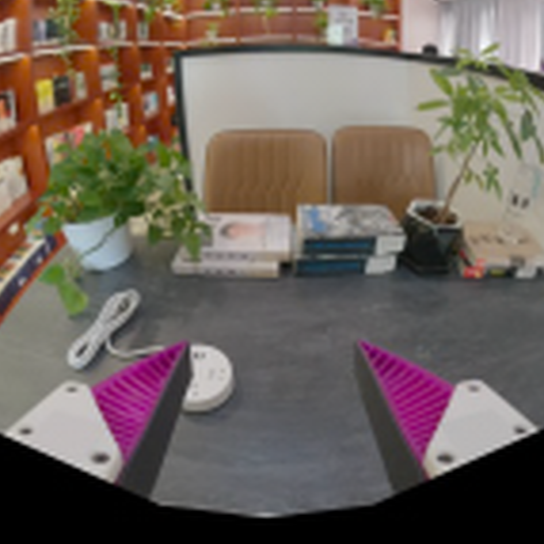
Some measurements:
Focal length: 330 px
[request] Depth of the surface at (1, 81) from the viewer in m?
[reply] In camera coordinates, the surface at (1, 81) has a depth of 1.24 m.
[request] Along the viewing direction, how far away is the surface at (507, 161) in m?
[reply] In camera coordinates, the surface at (507, 161) has a depth of 0.72 m.
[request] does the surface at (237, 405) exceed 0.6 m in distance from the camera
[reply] No
